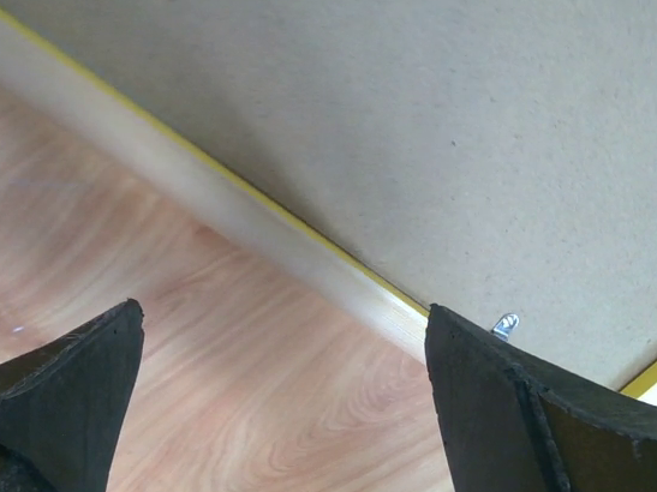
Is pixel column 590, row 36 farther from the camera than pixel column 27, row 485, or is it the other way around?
Pixel column 590, row 36.
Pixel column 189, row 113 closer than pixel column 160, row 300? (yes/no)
Yes.
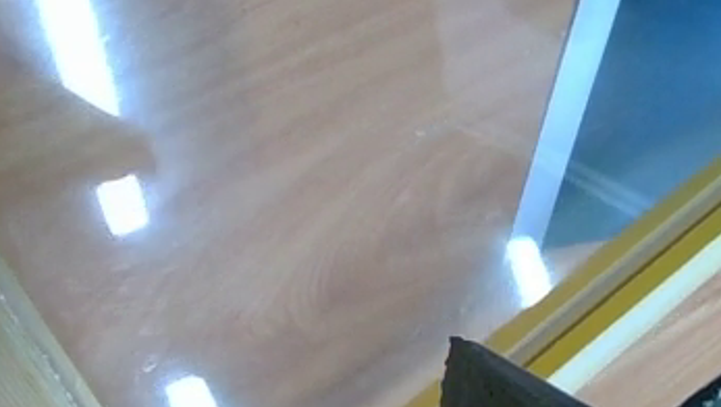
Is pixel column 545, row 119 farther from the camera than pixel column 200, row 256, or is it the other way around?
Pixel column 545, row 119.
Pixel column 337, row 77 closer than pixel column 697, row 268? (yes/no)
Yes.
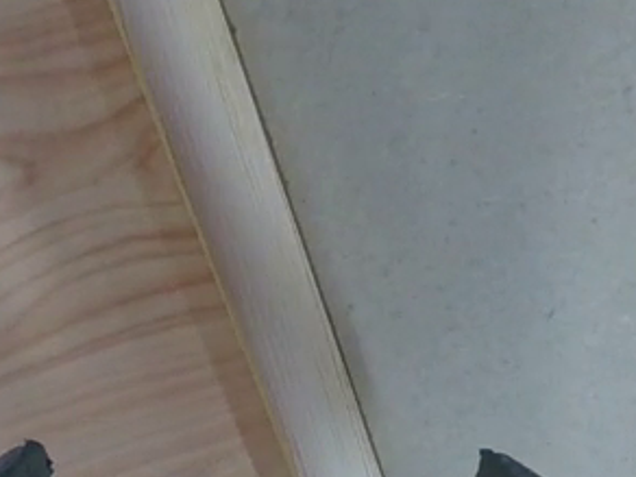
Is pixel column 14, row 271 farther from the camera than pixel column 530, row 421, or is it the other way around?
Pixel column 530, row 421.
